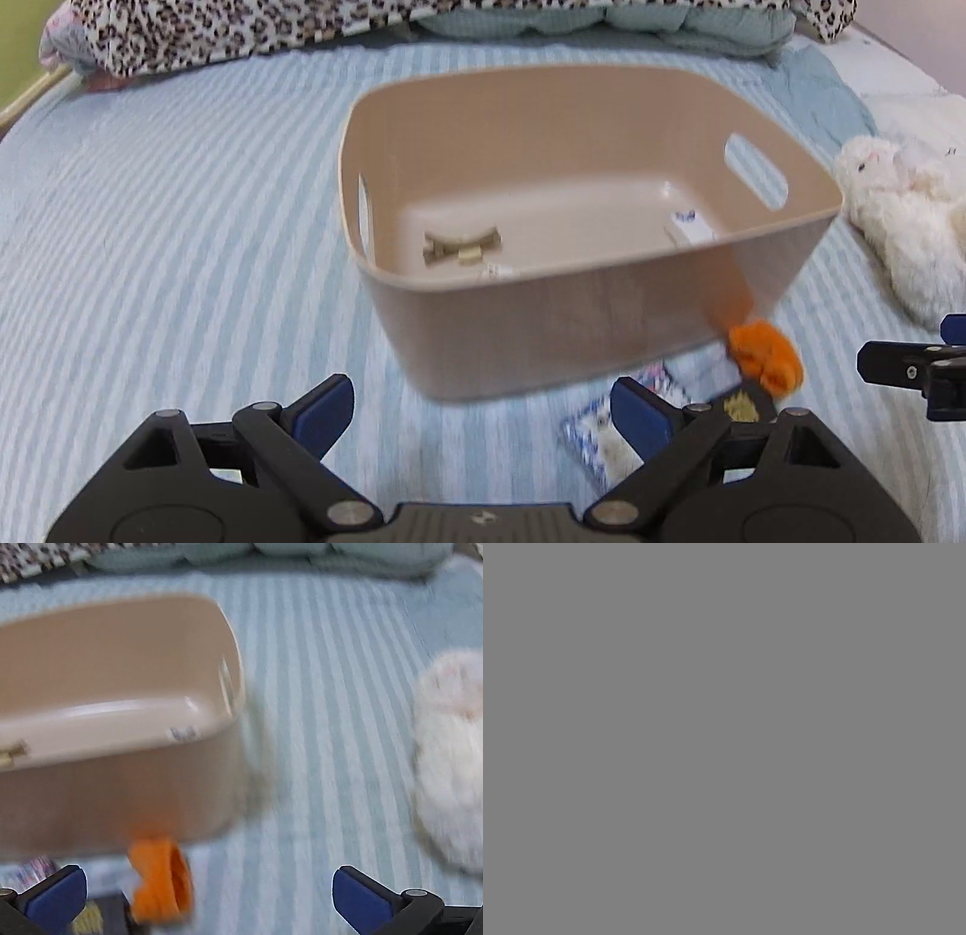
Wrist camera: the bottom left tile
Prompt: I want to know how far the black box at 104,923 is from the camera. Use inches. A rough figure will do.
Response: 8

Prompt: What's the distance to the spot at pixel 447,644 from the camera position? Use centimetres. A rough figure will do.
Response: 51

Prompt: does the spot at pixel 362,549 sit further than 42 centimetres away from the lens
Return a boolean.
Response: True

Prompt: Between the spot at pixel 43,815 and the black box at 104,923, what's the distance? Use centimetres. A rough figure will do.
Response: 8

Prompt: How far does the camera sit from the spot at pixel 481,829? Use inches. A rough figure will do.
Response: 9

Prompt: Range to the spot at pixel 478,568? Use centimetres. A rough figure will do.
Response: 58

